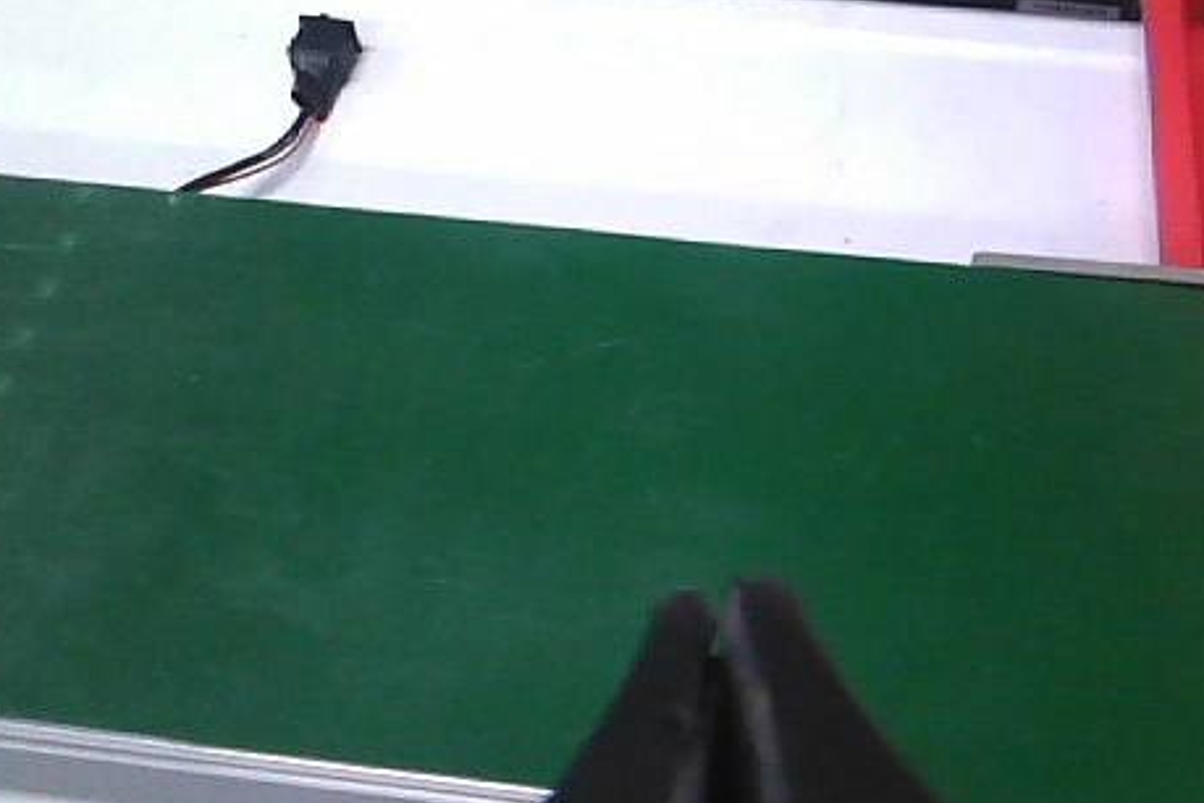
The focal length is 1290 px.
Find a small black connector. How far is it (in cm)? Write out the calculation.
Pixel: (326, 51)
Edges: (297, 102), (339, 18)
Size in pixels = √((339 - 297)² + (102 - 18)²) = 94 px
Real size ≈ 3.6 cm
Distance from the camera = focal length · real size / size in pixels = 1290 · 3.6 / 94 = 49.4 cm
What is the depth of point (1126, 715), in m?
0.279
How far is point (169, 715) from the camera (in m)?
0.281
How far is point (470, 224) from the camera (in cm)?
35.3
